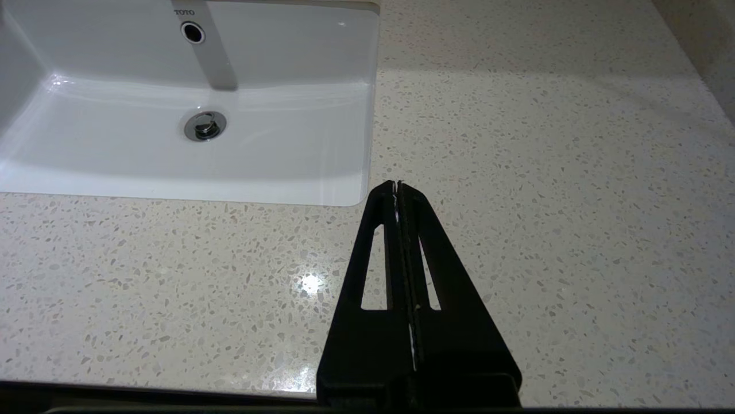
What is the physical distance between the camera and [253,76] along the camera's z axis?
448mm

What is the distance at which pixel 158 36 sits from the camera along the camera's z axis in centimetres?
42.4

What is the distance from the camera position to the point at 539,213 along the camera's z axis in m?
0.335

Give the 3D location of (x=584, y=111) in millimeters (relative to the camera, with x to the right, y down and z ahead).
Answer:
(241, -109, 412)

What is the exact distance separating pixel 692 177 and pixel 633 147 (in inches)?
2.30

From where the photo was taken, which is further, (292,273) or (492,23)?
(492,23)

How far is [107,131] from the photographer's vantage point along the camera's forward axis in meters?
0.420

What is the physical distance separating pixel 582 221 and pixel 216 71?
43.1cm

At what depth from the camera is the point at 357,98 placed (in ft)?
1.444

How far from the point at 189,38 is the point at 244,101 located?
90 millimetres

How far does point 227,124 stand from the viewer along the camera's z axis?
0.426m

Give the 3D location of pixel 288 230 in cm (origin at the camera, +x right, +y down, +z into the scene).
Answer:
(-7.4, 2.0, 33.8)

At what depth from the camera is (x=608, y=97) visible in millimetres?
425

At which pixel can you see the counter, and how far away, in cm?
[545,172], 36.2 cm

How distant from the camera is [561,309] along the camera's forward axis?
0.284 m

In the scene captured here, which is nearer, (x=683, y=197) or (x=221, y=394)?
(x=221, y=394)

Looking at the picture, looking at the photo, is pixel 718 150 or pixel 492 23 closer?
pixel 718 150

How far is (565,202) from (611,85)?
0.658 ft
